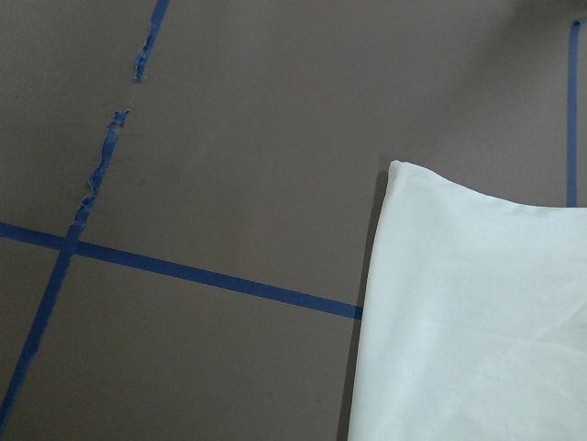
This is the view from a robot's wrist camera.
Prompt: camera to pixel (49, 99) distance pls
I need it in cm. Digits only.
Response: 34.0

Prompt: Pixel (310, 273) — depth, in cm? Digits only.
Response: 33.0

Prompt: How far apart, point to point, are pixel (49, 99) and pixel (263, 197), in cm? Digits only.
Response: 18.8

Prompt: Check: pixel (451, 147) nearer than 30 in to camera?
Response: yes

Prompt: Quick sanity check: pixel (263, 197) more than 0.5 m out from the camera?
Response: no

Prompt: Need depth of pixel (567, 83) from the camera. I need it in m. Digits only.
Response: 0.422

